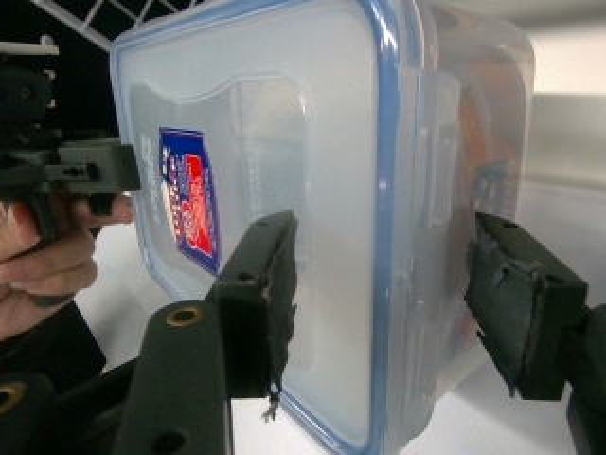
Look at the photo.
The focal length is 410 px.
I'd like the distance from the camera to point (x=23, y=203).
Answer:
approximately 9.3 inches
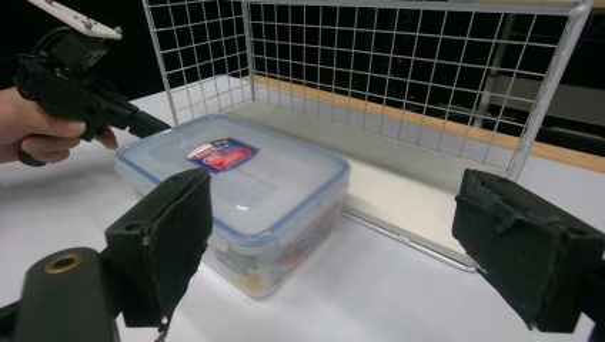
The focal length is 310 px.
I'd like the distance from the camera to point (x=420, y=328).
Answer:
approximately 8.2 inches
